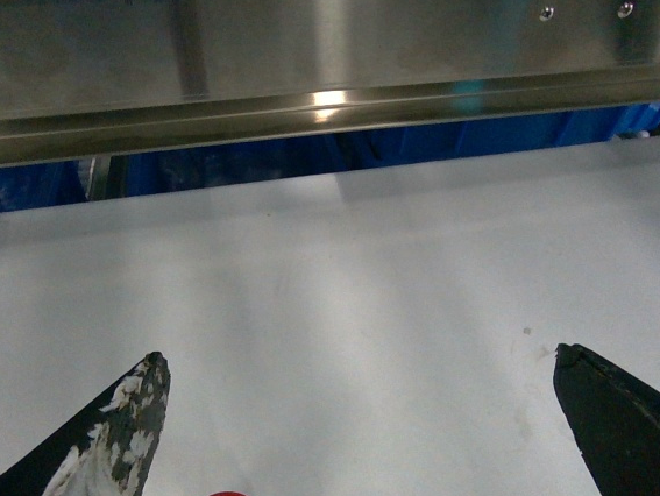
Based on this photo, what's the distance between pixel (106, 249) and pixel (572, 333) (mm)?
346 millimetres
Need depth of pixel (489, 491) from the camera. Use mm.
267 millimetres
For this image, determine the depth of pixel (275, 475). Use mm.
265 millimetres
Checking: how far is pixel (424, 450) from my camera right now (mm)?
279 millimetres
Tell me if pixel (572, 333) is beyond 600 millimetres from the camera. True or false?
false
